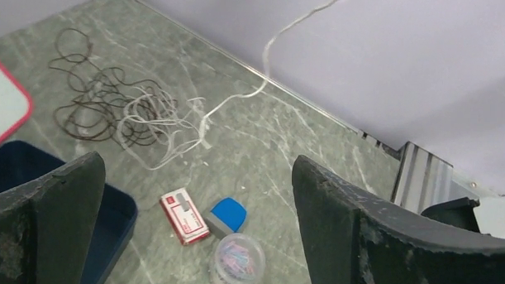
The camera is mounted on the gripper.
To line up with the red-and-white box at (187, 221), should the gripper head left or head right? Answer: left
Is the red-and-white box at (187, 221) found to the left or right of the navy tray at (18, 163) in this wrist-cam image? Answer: right
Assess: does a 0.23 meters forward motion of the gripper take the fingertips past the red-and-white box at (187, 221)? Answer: yep
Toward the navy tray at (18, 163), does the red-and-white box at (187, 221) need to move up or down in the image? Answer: up
